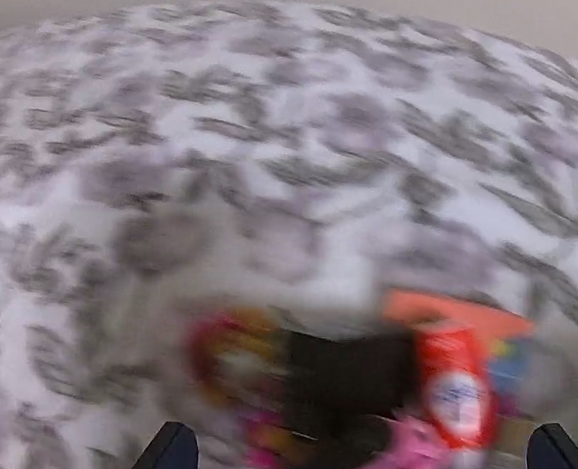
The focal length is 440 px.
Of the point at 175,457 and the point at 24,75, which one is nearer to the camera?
the point at 175,457

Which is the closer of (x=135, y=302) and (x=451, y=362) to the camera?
(x=451, y=362)

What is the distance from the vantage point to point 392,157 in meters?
0.276

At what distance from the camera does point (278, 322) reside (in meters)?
0.215

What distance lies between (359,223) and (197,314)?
10.1 centimetres

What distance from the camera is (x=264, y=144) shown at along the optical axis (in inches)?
11.54

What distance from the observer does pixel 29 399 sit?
0.663ft

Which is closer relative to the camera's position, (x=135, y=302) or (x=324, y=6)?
(x=135, y=302)

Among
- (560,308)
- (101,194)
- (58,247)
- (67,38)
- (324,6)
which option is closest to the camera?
(560,308)

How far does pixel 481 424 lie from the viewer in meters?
0.149

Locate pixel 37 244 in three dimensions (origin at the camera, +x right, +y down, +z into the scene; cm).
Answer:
(-17.2, 0.0, 26.7)

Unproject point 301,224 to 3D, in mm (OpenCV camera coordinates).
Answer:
(7, -6, 250)

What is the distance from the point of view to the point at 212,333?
18.0 centimetres

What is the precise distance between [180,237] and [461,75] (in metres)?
0.255

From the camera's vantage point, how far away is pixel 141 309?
0.228m

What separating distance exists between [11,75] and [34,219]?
30.7 cm

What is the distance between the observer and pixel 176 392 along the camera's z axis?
0.648 feet

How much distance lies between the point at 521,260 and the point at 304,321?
124 mm

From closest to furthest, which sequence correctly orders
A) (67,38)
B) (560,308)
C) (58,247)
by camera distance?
(560,308) < (58,247) < (67,38)

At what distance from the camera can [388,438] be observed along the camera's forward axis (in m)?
0.133

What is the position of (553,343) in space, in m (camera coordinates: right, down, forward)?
(0.133, 0.052, 0.190)

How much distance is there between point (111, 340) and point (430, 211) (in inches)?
7.52

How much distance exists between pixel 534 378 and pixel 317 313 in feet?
0.370
